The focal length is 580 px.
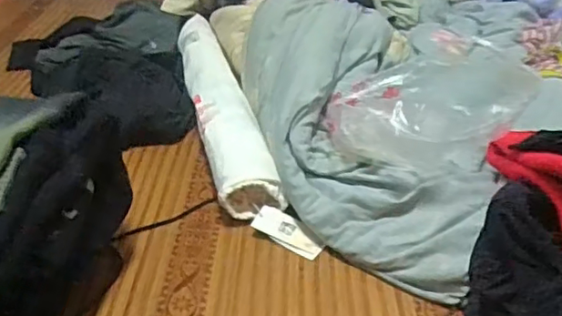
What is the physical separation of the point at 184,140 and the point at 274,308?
1.473ft

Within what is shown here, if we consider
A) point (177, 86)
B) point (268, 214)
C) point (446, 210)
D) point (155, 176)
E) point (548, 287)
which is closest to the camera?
point (548, 287)

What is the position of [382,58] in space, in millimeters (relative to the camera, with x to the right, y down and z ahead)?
(206, -203, 1218)

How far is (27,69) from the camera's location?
1.314m

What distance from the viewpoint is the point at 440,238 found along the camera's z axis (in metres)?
0.769

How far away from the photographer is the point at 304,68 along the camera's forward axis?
3.346 ft

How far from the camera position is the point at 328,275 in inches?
31.88

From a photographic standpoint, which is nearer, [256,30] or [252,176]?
[252,176]

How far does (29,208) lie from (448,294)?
20.58 inches

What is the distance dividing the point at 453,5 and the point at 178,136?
77.1cm

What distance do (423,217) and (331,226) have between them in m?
0.128

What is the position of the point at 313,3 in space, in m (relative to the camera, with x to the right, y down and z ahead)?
(0.064, -0.310, 1.189)

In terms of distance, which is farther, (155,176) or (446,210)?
(155,176)

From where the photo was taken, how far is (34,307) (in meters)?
0.653

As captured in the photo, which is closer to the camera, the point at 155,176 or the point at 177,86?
the point at 155,176

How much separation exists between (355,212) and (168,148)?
407 mm

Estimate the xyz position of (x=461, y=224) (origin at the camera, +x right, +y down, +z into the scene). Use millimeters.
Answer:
(235, 88, 777)

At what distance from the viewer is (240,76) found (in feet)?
3.889

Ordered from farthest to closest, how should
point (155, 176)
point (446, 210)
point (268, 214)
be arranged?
point (155, 176) > point (268, 214) > point (446, 210)

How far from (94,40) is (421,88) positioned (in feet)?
2.523

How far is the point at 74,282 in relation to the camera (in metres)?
0.711

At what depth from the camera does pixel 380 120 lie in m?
0.830

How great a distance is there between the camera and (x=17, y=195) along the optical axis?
60.0 centimetres
